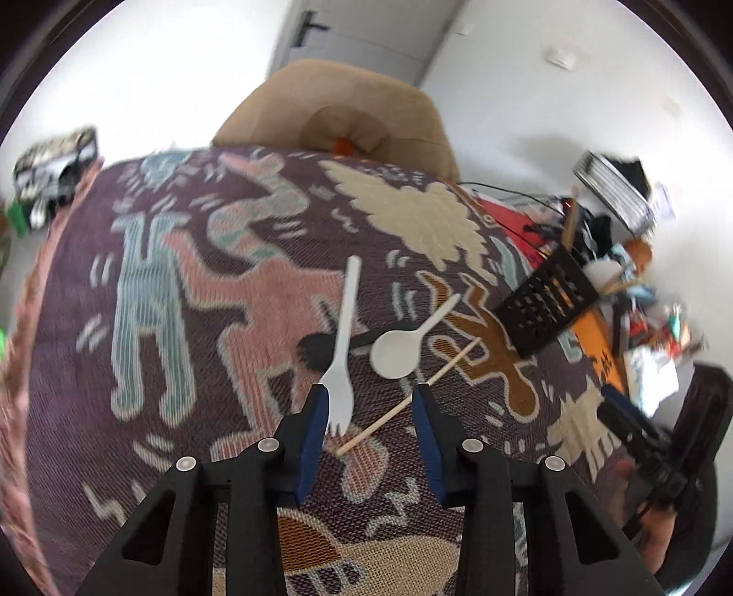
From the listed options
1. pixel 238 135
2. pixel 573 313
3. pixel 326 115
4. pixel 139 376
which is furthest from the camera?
pixel 326 115

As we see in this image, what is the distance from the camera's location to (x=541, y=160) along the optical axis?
0.779 m

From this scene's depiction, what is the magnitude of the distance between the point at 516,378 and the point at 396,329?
0.486 feet

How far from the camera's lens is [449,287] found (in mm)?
319

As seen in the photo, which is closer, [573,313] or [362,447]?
[362,447]

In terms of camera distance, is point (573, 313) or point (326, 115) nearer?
point (573, 313)

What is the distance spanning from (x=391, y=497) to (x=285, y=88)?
2.313 feet

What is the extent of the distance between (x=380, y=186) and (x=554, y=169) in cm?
79.6

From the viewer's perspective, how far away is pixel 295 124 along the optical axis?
495mm

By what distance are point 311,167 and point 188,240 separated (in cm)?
23.6

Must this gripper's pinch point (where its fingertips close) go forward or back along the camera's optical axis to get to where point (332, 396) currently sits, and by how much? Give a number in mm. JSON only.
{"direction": "forward", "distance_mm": 60}

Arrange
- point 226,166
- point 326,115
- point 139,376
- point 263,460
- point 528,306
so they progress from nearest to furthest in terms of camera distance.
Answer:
point 263,460 < point 139,376 < point 528,306 < point 226,166 < point 326,115

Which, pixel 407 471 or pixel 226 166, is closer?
pixel 407 471

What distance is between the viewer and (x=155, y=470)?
0.120m

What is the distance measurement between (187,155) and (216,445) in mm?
409

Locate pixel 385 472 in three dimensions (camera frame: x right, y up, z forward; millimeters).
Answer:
(12, -107, 176)

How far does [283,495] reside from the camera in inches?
2.50

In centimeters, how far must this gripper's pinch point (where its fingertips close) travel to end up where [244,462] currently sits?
7.3

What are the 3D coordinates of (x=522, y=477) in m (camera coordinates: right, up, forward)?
(0.046, -0.047, 0.065)

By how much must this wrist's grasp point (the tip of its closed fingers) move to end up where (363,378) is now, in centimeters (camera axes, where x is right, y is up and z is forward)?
(-0.4, -1.1, 8.5)

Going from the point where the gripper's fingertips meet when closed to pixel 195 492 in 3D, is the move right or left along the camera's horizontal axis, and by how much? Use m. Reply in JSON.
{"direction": "left", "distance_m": 0.046}

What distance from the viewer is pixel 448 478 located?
0.067 meters

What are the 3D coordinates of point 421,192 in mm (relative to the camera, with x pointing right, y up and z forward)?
(92, 221, 451)

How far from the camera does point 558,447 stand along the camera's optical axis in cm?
24.0

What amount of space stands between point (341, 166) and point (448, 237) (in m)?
0.210

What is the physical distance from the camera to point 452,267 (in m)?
0.346

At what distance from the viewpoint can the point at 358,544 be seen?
0.139 metres
